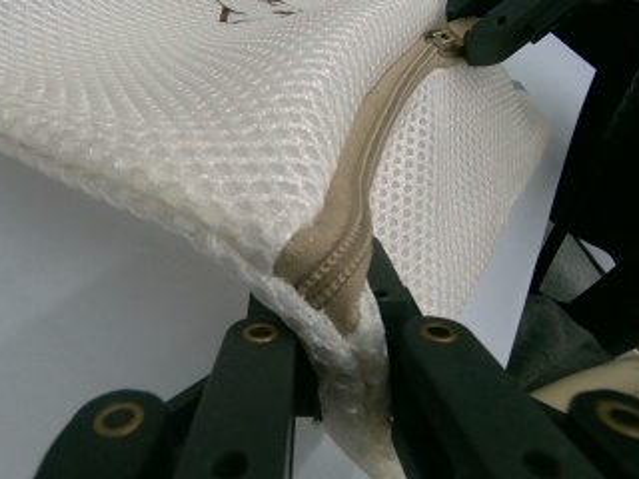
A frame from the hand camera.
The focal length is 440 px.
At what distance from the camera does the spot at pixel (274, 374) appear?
~6.1 centimetres

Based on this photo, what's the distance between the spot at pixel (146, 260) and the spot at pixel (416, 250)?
~8.0 centimetres

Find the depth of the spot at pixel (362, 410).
~7.7 centimetres

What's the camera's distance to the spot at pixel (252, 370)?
~6.2 centimetres

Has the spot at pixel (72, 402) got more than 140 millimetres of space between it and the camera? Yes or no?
No

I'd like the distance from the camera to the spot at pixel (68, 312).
~10.0 centimetres

